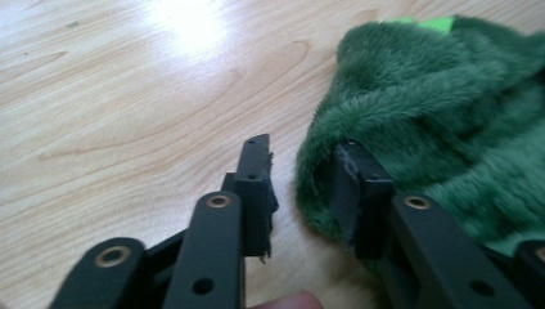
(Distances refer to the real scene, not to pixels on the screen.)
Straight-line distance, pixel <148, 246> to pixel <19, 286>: 45 mm.
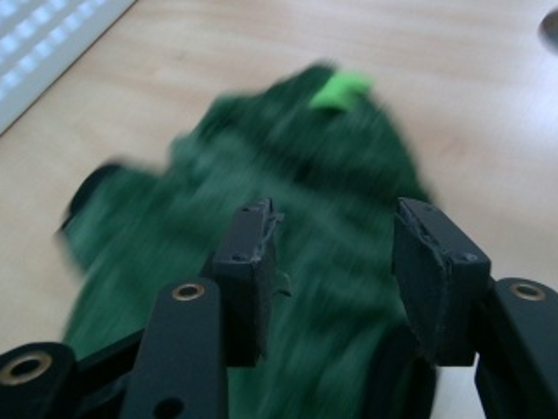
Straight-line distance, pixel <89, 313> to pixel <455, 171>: 182 mm.
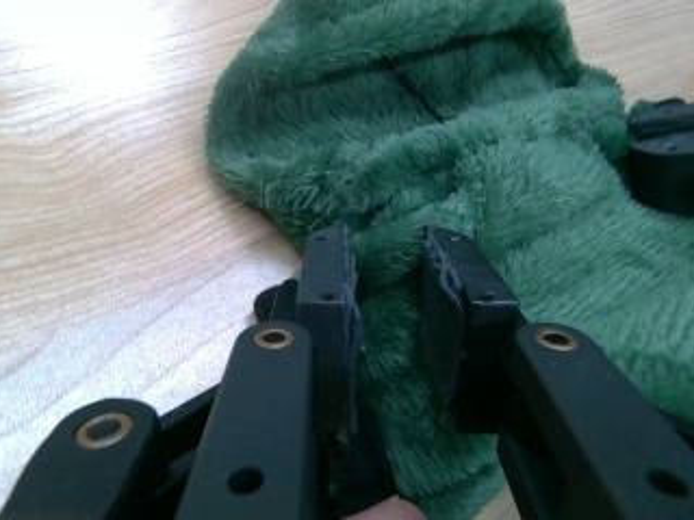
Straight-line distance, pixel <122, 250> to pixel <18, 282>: 21 mm.
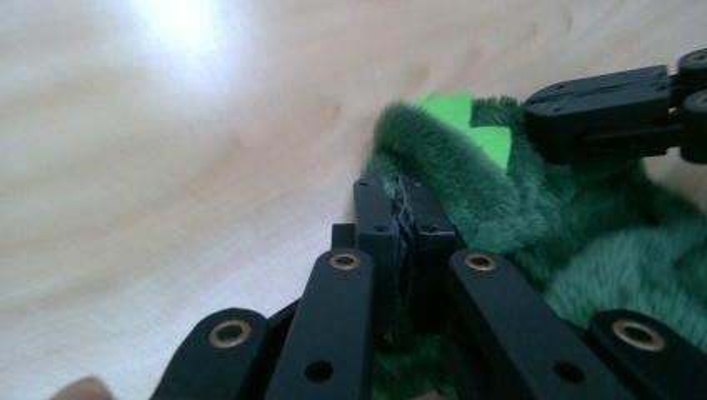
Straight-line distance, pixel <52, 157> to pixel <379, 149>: 105 mm.
